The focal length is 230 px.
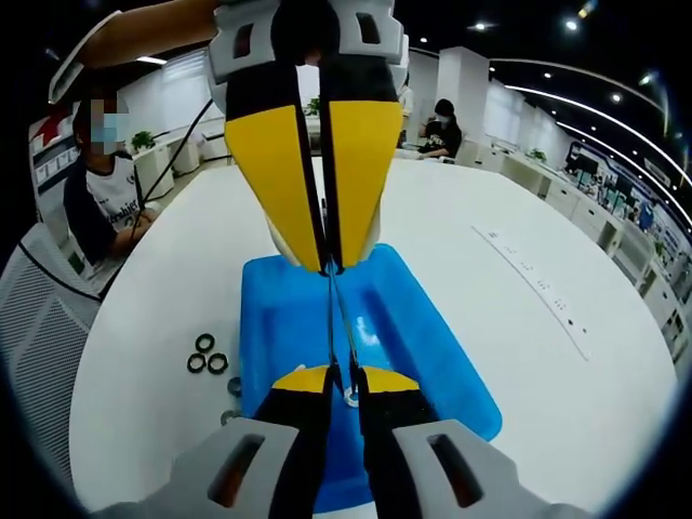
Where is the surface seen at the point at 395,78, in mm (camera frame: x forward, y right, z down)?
(57, 16, -63)

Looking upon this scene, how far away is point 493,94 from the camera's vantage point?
3.106 meters

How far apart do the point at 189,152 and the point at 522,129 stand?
23.226 feet

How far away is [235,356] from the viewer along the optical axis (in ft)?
0.506

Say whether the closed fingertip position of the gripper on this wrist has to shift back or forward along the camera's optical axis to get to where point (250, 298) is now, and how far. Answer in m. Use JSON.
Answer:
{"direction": "forward", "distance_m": 0.024}

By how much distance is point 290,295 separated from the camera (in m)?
0.188

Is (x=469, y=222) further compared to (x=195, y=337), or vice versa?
(x=469, y=222)

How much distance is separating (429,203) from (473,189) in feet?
0.762

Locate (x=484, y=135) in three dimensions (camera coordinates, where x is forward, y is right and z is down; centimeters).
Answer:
(345.9, 274.7, -259.1)

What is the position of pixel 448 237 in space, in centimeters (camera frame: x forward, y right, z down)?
(31.5, 14.8, -4.0)

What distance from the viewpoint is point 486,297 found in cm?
22.0

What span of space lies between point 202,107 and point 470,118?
498.0cm

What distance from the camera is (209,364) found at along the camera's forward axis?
14.3 cm

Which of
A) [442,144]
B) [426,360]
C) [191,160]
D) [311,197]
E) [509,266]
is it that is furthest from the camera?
[191,160]

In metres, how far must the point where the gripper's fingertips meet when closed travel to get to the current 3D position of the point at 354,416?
0.038

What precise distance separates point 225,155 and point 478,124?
4.918 meters

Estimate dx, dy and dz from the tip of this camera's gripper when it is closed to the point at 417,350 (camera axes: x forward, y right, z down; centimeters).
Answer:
(2.4, 4.6, 0.0)

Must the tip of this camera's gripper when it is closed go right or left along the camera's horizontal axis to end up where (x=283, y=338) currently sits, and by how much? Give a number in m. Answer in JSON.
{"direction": "left", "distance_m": 0.055}

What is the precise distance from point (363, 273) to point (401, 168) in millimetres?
506

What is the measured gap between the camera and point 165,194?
2461 millimetres

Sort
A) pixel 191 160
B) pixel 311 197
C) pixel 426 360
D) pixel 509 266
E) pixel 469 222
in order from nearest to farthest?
pixel 311 197 → pixel 426 360 → pixel 509 266 → pixel 469 222 → pixel 191 160

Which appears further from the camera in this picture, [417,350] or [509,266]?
[509,266]

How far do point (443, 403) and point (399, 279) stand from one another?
0.097m

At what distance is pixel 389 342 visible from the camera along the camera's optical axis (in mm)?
174

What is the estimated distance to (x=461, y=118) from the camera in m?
3.112

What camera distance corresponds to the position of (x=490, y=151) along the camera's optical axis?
2394 millimetres
